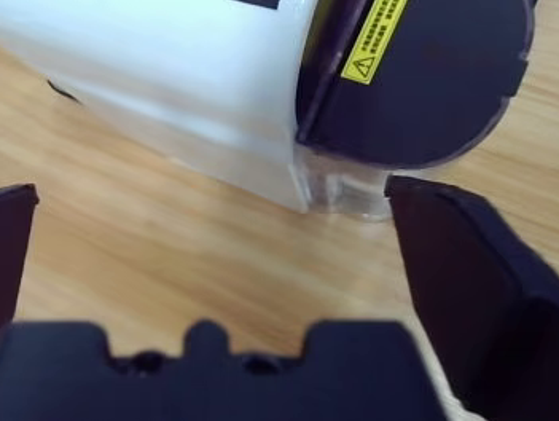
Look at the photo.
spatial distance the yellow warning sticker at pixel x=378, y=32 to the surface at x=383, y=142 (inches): 1.9
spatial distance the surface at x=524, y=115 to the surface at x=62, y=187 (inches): 14.3
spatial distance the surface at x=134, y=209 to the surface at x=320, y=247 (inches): 6.1
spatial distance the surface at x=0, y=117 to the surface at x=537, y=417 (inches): 18.3
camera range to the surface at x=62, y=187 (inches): 15.5
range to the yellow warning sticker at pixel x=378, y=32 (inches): 8.2
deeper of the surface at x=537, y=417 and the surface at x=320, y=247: surface at x=320, y=247
